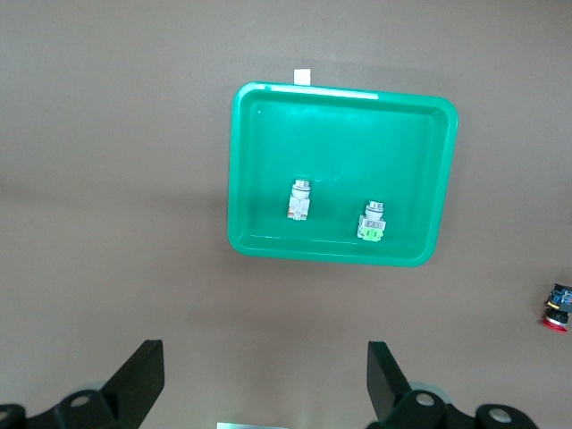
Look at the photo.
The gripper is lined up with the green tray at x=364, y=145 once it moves 127 mm to the right and 143 mm up.
